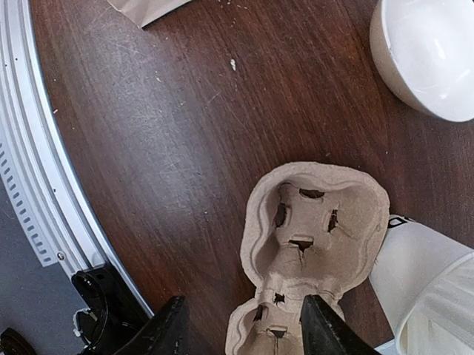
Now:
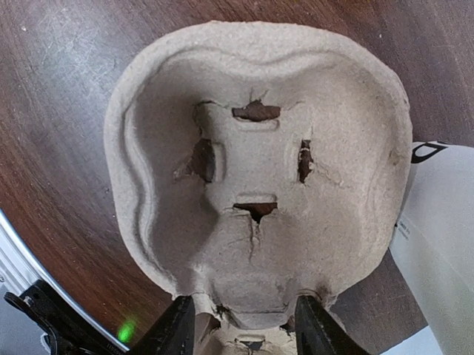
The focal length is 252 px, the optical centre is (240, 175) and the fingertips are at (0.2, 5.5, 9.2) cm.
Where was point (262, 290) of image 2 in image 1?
[307, 287]
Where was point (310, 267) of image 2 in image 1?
[330, 277]
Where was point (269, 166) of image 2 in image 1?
[313, 221]
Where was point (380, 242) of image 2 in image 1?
[367, 267]
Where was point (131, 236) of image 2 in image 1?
[248, 254]
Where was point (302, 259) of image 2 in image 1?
[326, 273]
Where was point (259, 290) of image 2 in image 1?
[306, 287]
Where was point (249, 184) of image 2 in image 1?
[300, 230]
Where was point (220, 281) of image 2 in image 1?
[286, 281]
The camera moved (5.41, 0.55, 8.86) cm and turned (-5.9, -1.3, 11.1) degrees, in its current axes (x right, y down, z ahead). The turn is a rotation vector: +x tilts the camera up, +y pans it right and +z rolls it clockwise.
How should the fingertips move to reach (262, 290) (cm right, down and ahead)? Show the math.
In image 1: (307, 287)
Lens distortion: too large to triangulate
Estimated depth ≈ 9.0 cm
Right of the camera ≈ 0.8 cm
Down from the camera ≈ 4.4 cm
Offset = (right, down, depth) − fingertips = (0.8, 4.4, 9.0) − (0.2, 5.5, 9.2) = (0.6, -1.1, -0.2) cm
Would the fingertips close on that exact spot? yes
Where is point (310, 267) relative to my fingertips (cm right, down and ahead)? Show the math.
In image 1: (330, 277)
Lens distortion: too large to triangulate
Estimated depth ≈ 9.2 cm
Right of the camera ≈ 2.7 cm
Down from the camera ≈ 3.6 cm
Offset = (right, down, depth) − fingertips = (2.7, 3.6, 9.2) − (0.2, 5.5, 9.2) = (2.5, -1.9, 0.0) cm
Would the fingertips close on that exact spot? maybe
